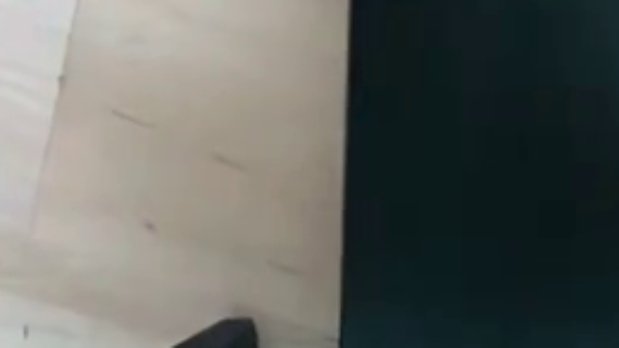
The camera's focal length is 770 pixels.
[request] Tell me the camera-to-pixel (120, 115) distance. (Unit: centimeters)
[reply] Around 9.5 cm.
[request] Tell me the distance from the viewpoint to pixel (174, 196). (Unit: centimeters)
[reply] Around 9.8 cm.
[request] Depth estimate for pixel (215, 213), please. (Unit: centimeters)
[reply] Around 9.9 cm.
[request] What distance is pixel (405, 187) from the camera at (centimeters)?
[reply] Around 9.5 cm.
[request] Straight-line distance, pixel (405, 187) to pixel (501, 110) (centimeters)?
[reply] Around 1.5 cm.
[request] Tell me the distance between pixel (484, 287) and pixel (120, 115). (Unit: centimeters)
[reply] Around 4.9 cm.
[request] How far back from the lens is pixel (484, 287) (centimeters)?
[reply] Around 9.7 cm.
